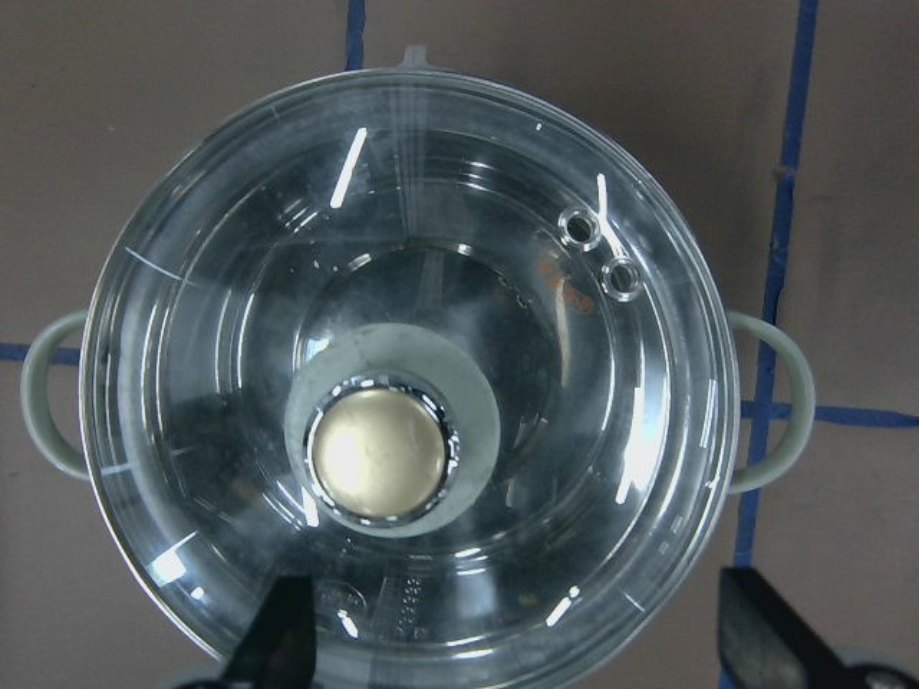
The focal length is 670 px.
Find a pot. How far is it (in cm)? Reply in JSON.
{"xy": [407, 359], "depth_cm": 19.6}
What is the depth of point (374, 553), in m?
0.293
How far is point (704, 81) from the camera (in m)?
0.350
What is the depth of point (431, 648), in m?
0.267
